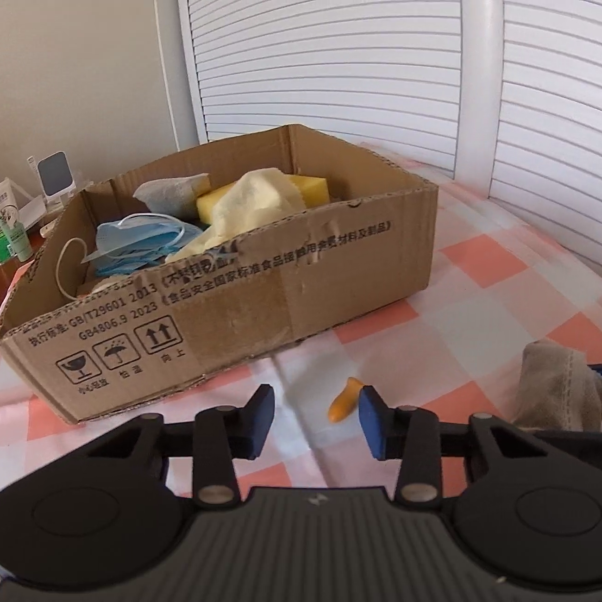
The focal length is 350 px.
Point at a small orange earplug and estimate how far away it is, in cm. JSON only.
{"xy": [345, 407], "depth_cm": 16.4}
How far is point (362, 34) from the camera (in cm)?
38.3
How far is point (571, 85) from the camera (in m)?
0.220
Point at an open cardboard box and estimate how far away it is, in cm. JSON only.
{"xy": [276, 300], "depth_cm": 17.2}
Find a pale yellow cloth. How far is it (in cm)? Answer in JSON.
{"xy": [252, 203], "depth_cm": 20.7}
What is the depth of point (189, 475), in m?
0.146
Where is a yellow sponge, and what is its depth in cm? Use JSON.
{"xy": [308, 184], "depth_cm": 24.0}
